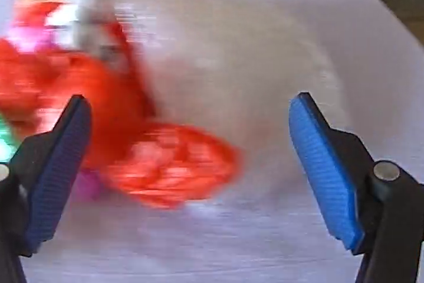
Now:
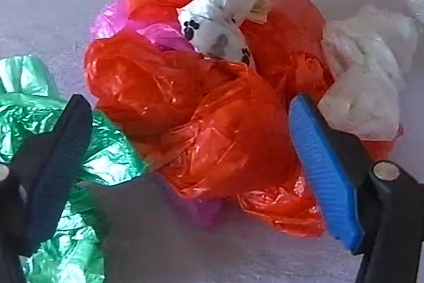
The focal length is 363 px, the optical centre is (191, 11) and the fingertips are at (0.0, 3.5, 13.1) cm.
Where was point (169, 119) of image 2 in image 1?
[34, 105]
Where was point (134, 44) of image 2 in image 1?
[12, 46]
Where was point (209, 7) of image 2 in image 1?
[78, 12]
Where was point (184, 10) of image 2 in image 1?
[52, 16]
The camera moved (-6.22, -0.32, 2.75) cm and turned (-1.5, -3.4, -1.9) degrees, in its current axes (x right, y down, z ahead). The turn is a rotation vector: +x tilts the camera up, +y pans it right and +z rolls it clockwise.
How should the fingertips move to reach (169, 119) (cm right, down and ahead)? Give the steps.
Match in image 1: (34, 105)
Lens distortion: too large to triangulate
Depth by eye: about 14.8 cm
Right of the camera = (x - centre x) * depth / focal length = (169 - 191) * 14.8 / 363 = -0.9 cm
Down from the camera = (y - centre y) * depth / focal length = (119 - 11) * 14.8 / 363 = 4.4 cm
Offset = (right, down, depth) - fingertips = (-0.9, 4.4, 14.8) - (0.0, 3.5, 13.1) = (-0.9, 0.9, 1.7) cm
Between the fingers? maybe
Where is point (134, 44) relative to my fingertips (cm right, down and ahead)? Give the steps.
Match in image 1: (12, 46)
Lens distortion: too large to triangulate
Depth by eye: about 16.4 cm
Right of the camera = (x - centre x) * depth / focal length = (134 - 191) * 16.4 / 363 = -2.6 cm
Down from the camera = (y - centre y) * depth / focal length = (44 - 11) * 16.4 / 363 = 1.5 cm
Offset = (right, down, depth) - fingertips = (-2.6, 1.5, 16.4) - (0.0, 3.5, 13.1) = (-2.6, -2.0, 3.3) cm
Between the fingers? no
